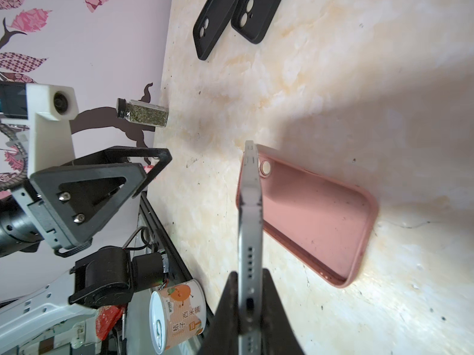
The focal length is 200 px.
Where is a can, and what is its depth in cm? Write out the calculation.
Pixel: (177, 317)
Edge pixels: (149, 325), (206, 307)
Apparent size = √((206 − 149)² + (325 − 307)²) = 60 px
Physical size ≈ 8.8 cm
Depth = focal length × physical size / apparent size = 200 × 8.8 / 60 = 29.3 cm
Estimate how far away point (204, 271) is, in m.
0.325
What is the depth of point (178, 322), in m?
0.282
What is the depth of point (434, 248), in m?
0.119
